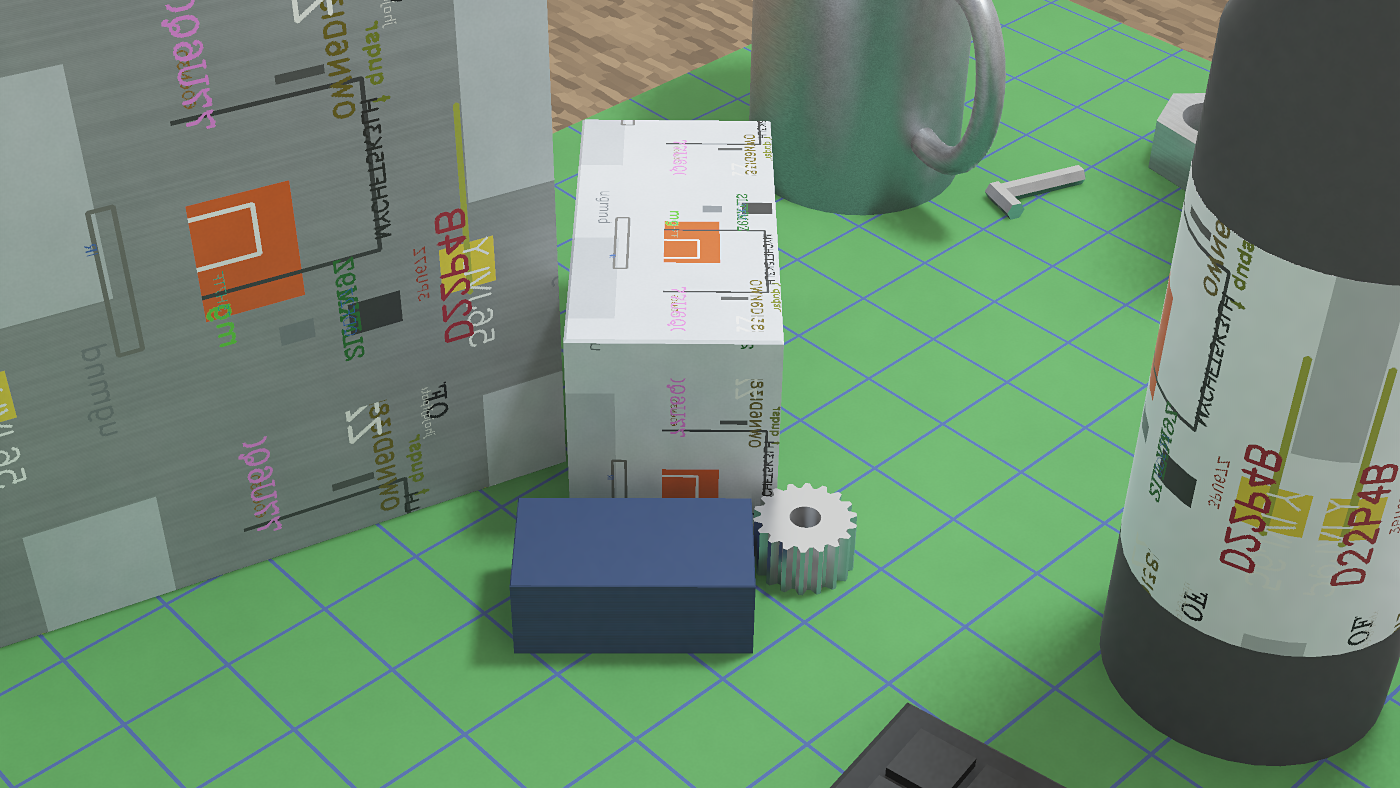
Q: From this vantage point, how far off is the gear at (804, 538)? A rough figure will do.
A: Looks like 539 mm.
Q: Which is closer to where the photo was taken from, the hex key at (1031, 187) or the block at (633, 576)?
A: The closer one is the block.
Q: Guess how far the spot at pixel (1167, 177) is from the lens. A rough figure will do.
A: Roughly 718 mm.
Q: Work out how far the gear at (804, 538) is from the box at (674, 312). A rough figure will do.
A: It's about 72 mm.
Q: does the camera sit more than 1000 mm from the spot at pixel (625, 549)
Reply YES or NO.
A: NO.
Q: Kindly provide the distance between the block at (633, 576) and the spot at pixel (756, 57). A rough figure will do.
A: About 247 mm apart.
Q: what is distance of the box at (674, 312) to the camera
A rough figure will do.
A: 536 mm from the camera.
